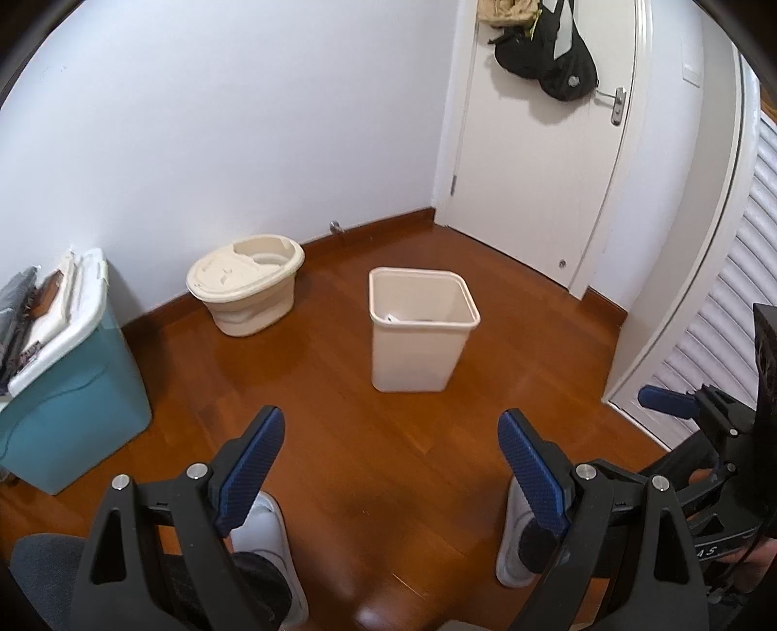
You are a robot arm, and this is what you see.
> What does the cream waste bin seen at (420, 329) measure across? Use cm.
~22.2 centimeters
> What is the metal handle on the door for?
Opening and closing the door
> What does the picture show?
A room with a reddish-brown wood floor, a cream bin, a cream tub, a teal storage box and a white door with bags hanging on it, seen past black and blue gripper fingers and a person's feet.
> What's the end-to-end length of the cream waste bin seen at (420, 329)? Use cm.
~32.1 centimeters
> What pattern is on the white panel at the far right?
Horizontal slats
